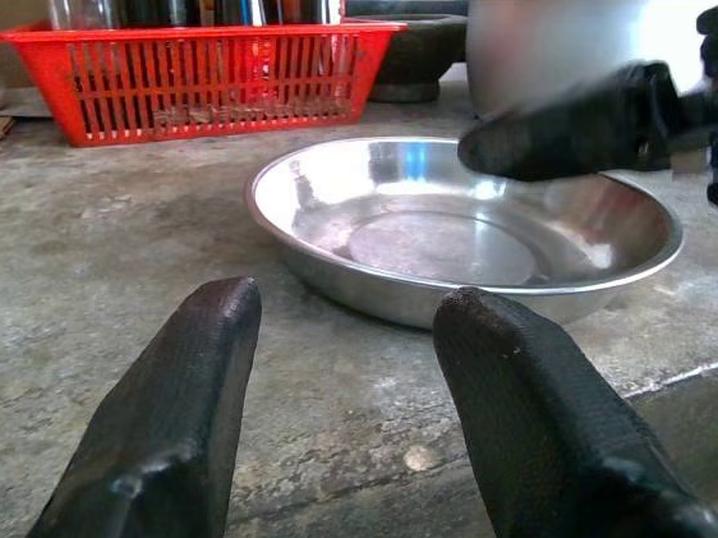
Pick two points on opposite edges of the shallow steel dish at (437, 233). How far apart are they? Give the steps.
Actual span: about 13.9 cm
Endpoints: (271, 233), (681, 233)
Span in pixels = 681 - 271 = 410 px
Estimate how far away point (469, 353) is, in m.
0.090
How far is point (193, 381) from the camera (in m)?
0.066
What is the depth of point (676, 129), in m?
0.151
